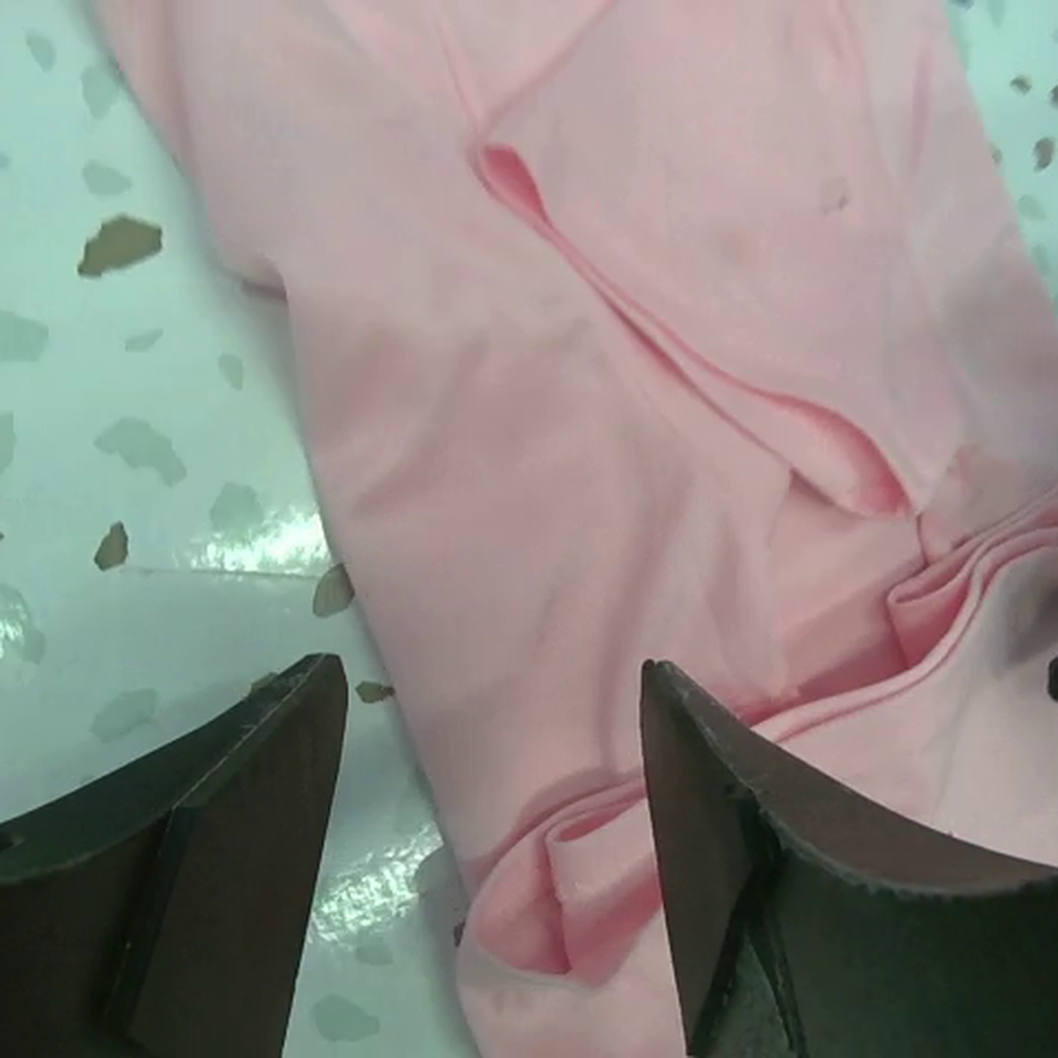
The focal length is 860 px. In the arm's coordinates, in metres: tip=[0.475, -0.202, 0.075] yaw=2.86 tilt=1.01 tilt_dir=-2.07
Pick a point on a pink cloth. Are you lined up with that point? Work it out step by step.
Pink cloth: pixel (688, 373)
Where the gripper would land if it went straight down: (419, 670)
Offset right in the picture ≈ 0.067 m
Offset up in the picture ≈ 0.075 m
Picture right, in the arm's axes = (cos(yaw), sin(yaw)) = (cos(2.86), sin(2.86)) = (-0.961, 0.278)
Picture up, in the arm's axes = (-sin(yaw), cos(yaw)) = (-0.278, -0.961)
Move = offset right × picture right + offset up × picture up = 0.067 × (-0.961, 0.278) + 0.075 × (-0.278, -0.961) = (-0.085, -0.053) m
Target = tip + move = (0.475, -0.202) + (-0.085, -0.053) = (0.390, -0.255) m
Length of the move = √((-0.085)² + (-0.053)²) = 0.100 m
Lined up (within 0.02 m)? 0.100 ≥ 0.02, so no
